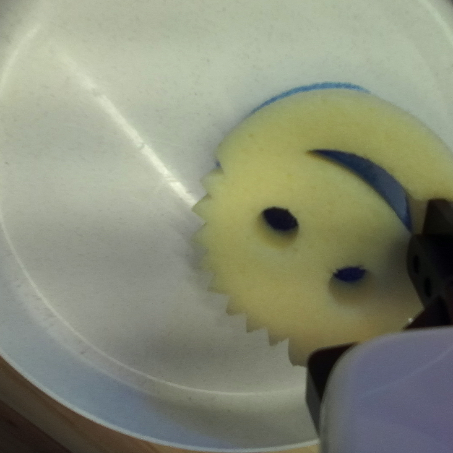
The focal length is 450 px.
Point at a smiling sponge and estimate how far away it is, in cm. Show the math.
Pixel: (303, 235)
Opposite edges: (271, 341), (373, 95)
Size in pixels = √((373 − 271)² + (341 − 95)²) = 266 px
Physical size ≈ 10.3 cm
Distance = focal length × physical size ÷ size in pixels = 450 × 10.3 ÷ 266 = 17.4 cm
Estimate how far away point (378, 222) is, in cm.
15.7
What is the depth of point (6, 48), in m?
0.169
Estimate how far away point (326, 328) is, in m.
0.180
